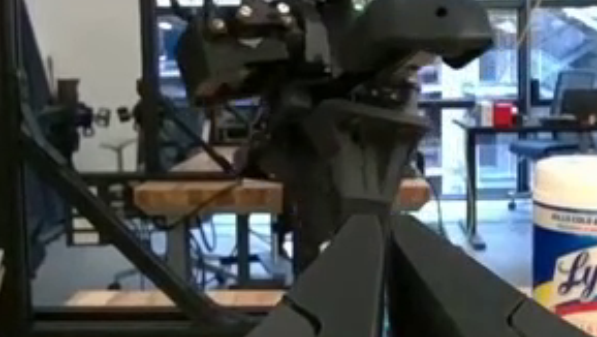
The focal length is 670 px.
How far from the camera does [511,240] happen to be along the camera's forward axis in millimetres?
3871

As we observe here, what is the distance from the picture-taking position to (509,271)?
3.348m

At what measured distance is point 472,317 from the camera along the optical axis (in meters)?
0.071

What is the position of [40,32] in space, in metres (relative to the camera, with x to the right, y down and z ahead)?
(-1.400, -0.746, 3.688)

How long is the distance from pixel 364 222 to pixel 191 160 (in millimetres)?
1991

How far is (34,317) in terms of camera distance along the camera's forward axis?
0.759 m

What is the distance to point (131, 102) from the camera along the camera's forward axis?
2.838 meters

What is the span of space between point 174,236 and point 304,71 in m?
1.575

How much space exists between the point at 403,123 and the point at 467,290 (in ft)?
0.789

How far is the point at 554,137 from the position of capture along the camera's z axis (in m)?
4.197

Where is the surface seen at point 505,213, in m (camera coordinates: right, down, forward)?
(1.368, 0.296, 4.407)

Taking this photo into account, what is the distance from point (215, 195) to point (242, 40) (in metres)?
1.429

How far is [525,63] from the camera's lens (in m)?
4.492

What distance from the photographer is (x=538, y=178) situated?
0.552 m

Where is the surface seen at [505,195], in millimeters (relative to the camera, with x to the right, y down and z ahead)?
(1383, 175, 4449)

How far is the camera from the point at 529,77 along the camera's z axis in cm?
450.4
